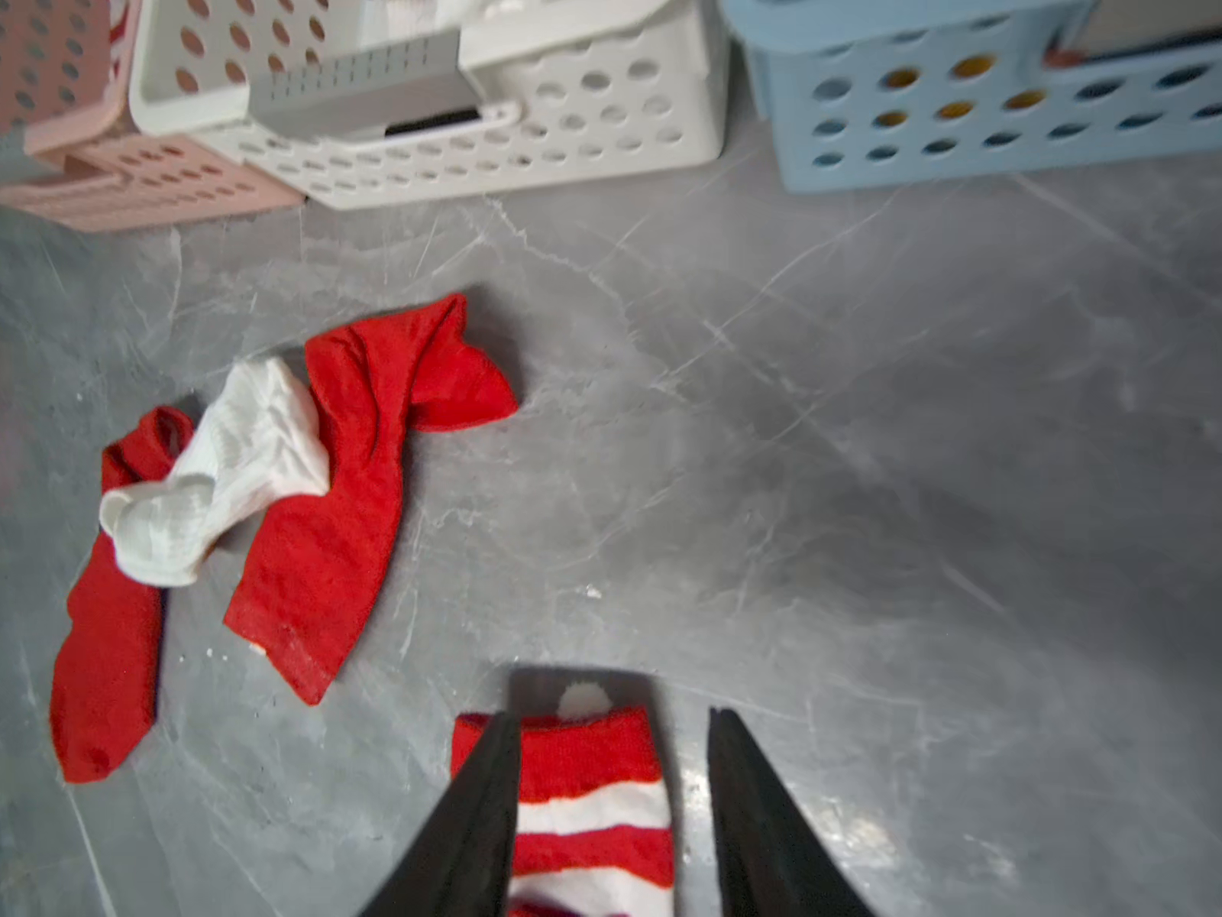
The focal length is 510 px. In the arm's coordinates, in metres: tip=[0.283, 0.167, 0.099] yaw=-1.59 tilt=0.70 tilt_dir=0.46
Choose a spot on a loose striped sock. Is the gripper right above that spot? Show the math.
Loose striped sock: at (587, 801)
Where the gripper would land: (697, 639)
Gap right in the picture ≈ -0.036 m
Gap up in the picture ≈ -0.050 m
Picture right, in the arm's axes = (cos(yaw), sin(yaw)) = (cos(-1.59), sin(-1.59)) = (-0.019, -1.000)
Picture up, in the arm's axes = (-sin(yaw), cos(yaw)) = (1.000, -0.019)
Move = gap right · picture right + gap up · picture up = -0.036 · (-0.019, -1.000) + (-0.050) · (1.000, -0.019) = (-0.049, 0.037) m
Target = tip + move = (0.283, 0.167) + (-0.049, 0.037) = (0.234, 0.204) m
Length of the move = √((-0.049)² + 0.037²) = 0.061 m
Lined up (within 0.02 m)? 0.061 ≥ 0.02, so no
